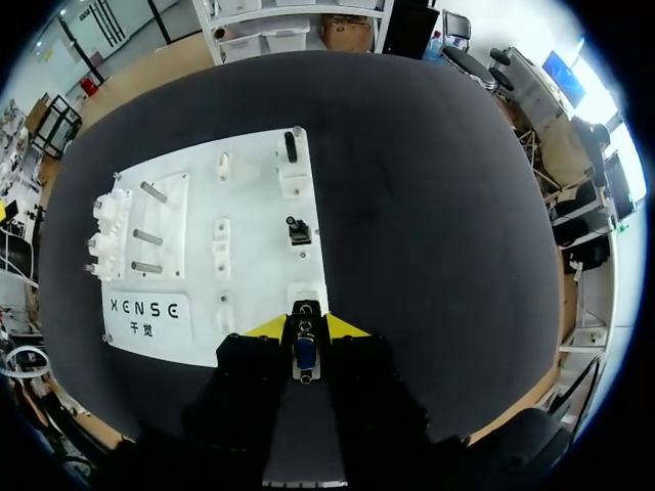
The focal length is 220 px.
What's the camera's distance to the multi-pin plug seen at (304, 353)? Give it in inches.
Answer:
That's 3.4 inches.
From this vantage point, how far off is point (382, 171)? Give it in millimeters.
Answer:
It's 230 millimeters away.
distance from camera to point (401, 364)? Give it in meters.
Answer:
The depth is 0.182 meters.
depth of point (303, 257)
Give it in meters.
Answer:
Somewhere near 0.196 meters.
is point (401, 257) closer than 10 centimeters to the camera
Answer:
No.
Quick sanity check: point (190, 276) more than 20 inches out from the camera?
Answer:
No.
